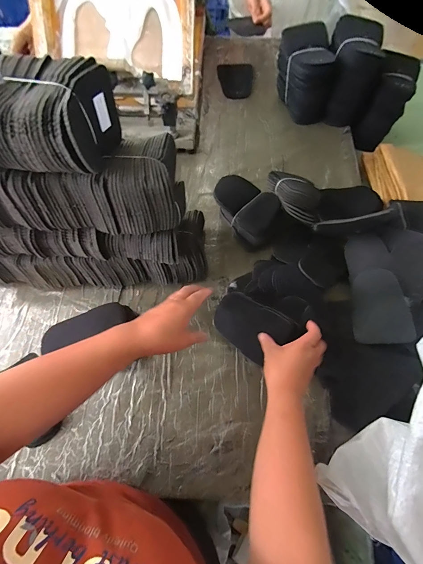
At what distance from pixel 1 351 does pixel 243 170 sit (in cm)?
65.9

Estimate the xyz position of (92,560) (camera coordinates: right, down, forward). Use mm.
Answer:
(-90, 212, 213)

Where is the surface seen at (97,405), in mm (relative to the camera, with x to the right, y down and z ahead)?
(-204, 222, 504)

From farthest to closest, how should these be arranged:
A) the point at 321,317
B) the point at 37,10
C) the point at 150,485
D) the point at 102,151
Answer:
the point at 37,10 → the point at 321,317 → the point at 150,485 → the point at 102,151

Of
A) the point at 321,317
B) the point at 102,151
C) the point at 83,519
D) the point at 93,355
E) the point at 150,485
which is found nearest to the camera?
the point at 83,519

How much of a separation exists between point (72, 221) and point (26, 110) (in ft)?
0.519

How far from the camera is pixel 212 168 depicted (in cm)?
70.3

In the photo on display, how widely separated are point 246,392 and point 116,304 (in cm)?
28.5

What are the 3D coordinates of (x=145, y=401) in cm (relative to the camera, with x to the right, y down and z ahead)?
(-11.9, 21.6, 50.7)

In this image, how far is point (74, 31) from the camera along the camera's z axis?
641 millimetres

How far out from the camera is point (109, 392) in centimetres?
51.2

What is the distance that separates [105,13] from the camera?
630 mm

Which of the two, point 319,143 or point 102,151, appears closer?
point 102,151

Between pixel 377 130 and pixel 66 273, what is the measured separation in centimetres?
82.5

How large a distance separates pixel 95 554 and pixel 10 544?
0.202ft

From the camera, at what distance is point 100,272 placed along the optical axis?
54.2 cm

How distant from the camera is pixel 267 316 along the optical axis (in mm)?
498

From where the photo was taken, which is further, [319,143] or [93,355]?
[319,143]

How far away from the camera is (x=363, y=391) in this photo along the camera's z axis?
0.490 metres

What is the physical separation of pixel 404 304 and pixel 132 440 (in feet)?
1.746

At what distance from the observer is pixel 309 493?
12.60 inches

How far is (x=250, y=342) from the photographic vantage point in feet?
1.661

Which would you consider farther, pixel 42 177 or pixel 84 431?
pixel 84 431
